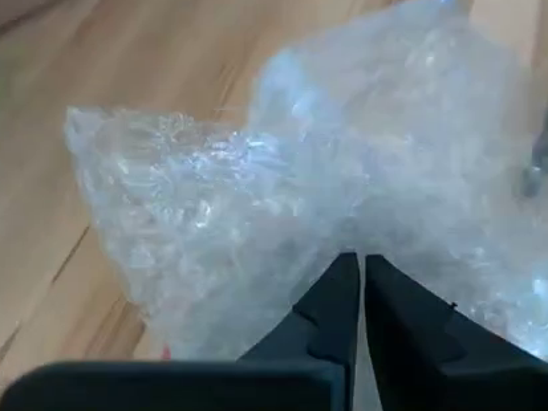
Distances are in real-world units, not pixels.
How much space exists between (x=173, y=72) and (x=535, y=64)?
0.777ft

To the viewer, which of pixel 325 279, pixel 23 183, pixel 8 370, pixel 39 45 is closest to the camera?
pixel 325 279

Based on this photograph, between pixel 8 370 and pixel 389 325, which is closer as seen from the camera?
pixel 389 325

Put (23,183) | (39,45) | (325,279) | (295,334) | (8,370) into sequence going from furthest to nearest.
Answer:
(39,45) → (23,183) → (8,370) → (325,279) → (295,334)

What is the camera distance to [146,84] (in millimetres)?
287

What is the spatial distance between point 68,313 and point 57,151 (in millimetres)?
101

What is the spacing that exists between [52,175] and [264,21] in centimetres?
17.0

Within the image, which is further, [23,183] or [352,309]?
[23,183]

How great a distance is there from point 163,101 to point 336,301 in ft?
0.761

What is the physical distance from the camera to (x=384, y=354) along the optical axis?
0.262 feet

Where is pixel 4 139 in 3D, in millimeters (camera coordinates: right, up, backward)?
(-162, 40, -279)

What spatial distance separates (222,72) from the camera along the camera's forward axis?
0.285 m

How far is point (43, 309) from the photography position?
0.738 feet

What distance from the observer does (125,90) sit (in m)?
0.286

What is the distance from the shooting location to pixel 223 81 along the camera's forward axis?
281mm

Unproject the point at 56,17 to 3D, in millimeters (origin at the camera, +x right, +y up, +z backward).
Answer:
(-155, 135, -326)

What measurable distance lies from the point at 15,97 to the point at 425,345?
312 millimetres

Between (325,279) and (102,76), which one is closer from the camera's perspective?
(325,279)

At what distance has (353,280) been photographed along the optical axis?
8.7 cm

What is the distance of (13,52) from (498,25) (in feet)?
1.094

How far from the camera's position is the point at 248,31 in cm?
30.0

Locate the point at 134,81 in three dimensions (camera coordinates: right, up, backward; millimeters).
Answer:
(-89, 80, -289)

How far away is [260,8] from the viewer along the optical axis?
31.0 centimetres
